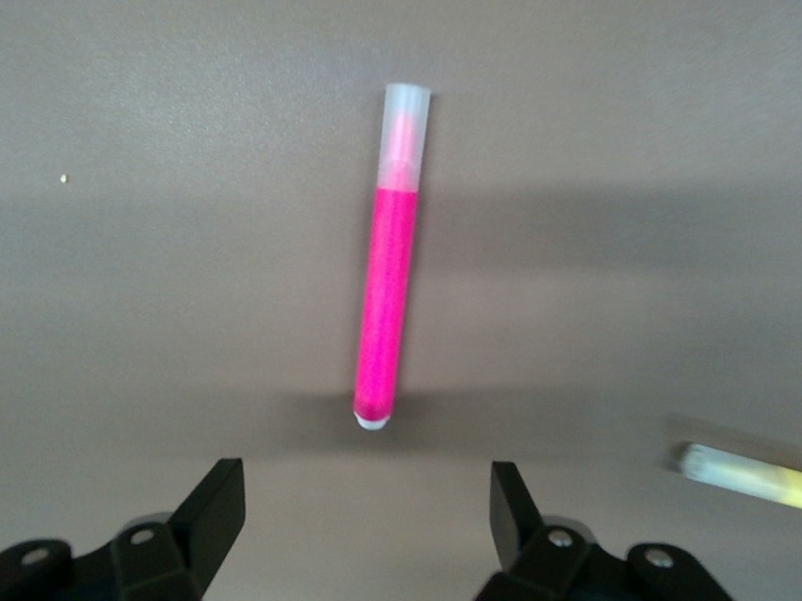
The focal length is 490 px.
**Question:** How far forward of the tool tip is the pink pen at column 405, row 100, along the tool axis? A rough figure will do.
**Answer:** roughly 2cm

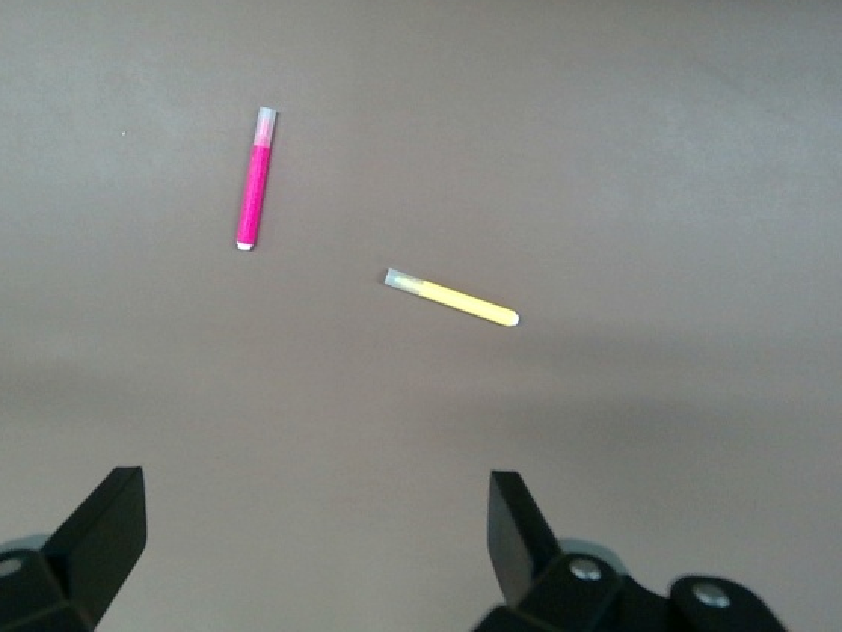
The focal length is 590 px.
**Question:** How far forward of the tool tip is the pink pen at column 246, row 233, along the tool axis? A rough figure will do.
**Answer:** roughly 40cm

